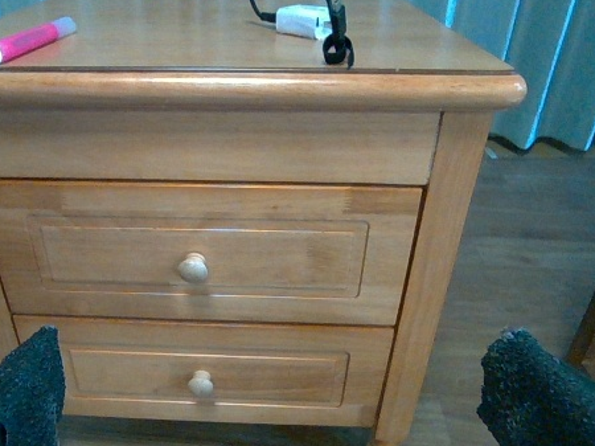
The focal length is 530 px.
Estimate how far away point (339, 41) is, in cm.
36.6
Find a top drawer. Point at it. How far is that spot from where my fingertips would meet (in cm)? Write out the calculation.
Where the fingertips would meet: at (265, 343), depth ≈ 10.0 cm
Top drawer: at (295, 146), depth ≈ 39.9 cm
Forward = object depth − fingertip depth = 39.9 − 10.0 = 29.9 cm
Right of the fingertips ≈ 4.6 cm
Down from the fingertips ≈ -8.2 cm
Straight-line distance = √(forward² + right² + down²) = √(29.9² + 4.6² + (-8.2)²) = 31.3 cm
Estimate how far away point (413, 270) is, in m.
0.453
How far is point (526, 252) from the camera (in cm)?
104.7
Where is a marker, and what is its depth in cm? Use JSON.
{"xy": [9, 46], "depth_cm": 39.3}
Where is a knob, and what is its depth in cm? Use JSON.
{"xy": [192, 270], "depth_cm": 44.3}
